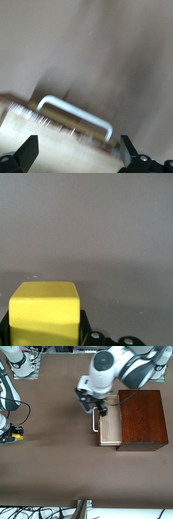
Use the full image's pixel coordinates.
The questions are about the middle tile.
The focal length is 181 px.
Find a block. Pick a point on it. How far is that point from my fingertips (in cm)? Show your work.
Where the fingertips would meet: at (48, 319), depth ≈ 16.4 cm
Block: at (45, 321), depth ≈ 13.2 cm
Ahead = object depth - fingertip depth = 13.2 - 16.4 = -3.2 cm
Right of the fingertips ≈ 0.0 cm
Down from the fingertips ≈ -1.0 cm
Total distance = sqrt(ahead^2 + right^2 + down^2) = sqrt((-3.2)^2 + 0.0^2 + (-1.0)^2) = 3.4 cm
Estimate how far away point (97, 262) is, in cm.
23.3
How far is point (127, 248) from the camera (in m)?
0.230
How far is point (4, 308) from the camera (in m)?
0.244
